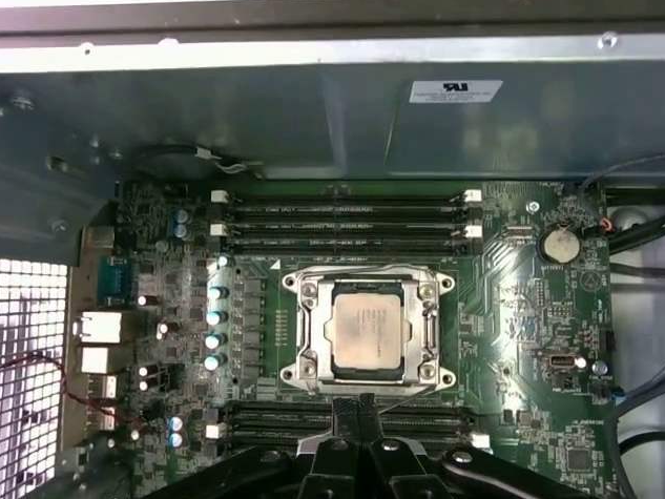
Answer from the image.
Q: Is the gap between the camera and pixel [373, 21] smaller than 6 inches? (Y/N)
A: Y
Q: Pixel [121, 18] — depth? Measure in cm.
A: 11 centimetres
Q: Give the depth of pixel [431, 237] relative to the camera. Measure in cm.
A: 25 centimetres
